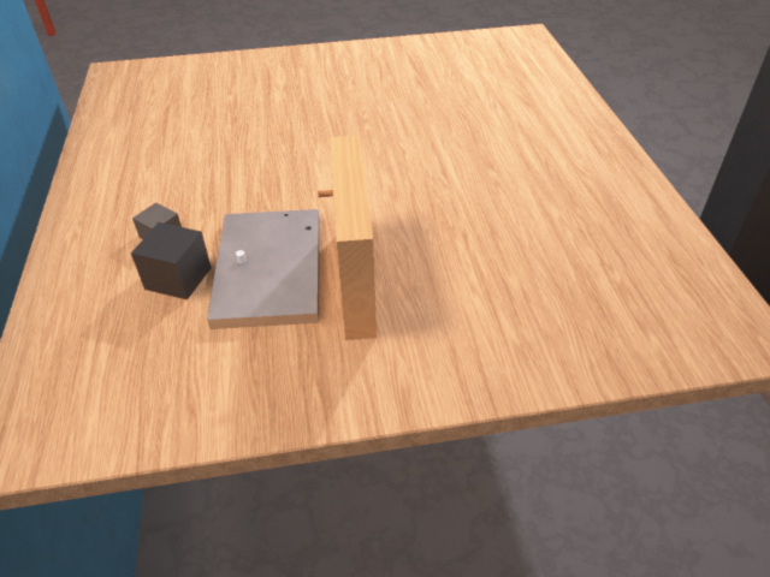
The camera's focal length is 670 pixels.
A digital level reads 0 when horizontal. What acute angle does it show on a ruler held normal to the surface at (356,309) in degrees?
0°

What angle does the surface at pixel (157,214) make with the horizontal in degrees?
0°

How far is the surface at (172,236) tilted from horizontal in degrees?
0°

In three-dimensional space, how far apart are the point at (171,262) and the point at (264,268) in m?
0.116 m

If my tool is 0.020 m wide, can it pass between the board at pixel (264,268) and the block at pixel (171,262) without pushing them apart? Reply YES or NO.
NO

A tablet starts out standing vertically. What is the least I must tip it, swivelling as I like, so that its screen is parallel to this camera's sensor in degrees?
45°

